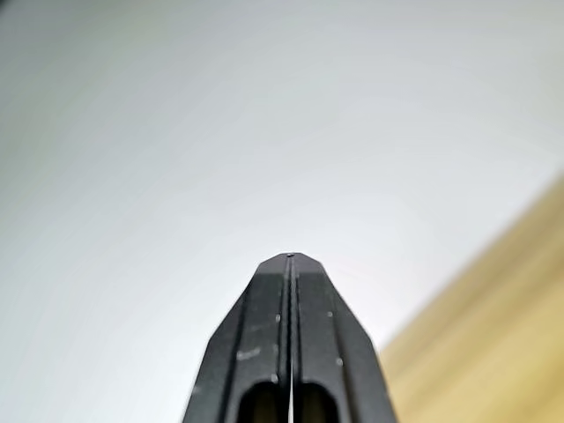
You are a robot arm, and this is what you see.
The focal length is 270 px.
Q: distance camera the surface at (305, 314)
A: ~2.5 inches
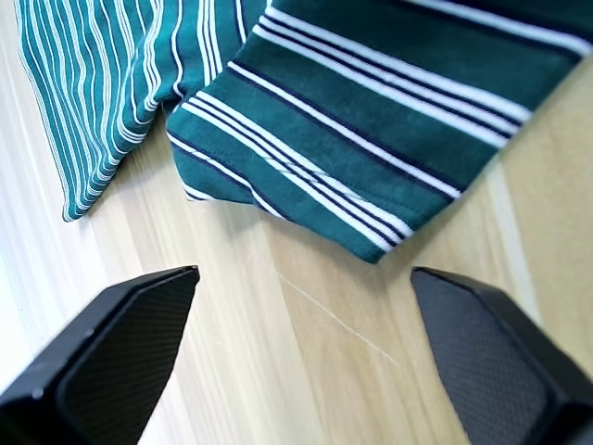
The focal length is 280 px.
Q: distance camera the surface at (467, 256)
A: ~3.8 inches
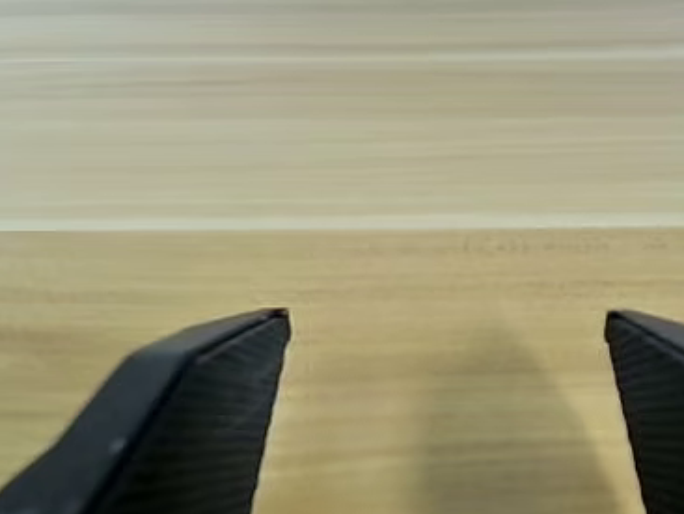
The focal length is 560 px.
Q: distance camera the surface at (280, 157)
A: ~7.7 inches
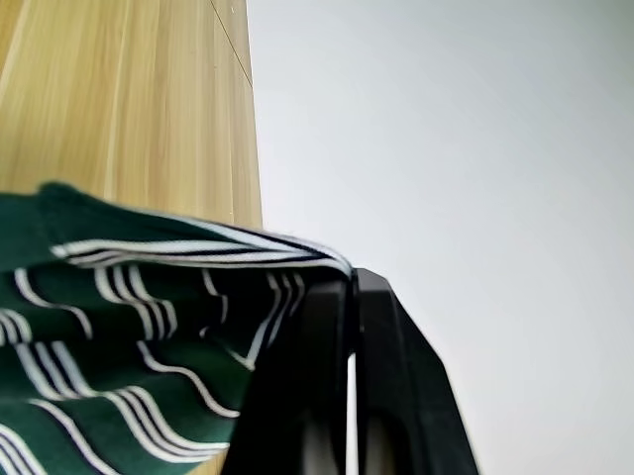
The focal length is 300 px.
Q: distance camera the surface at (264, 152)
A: ~28.2 inches
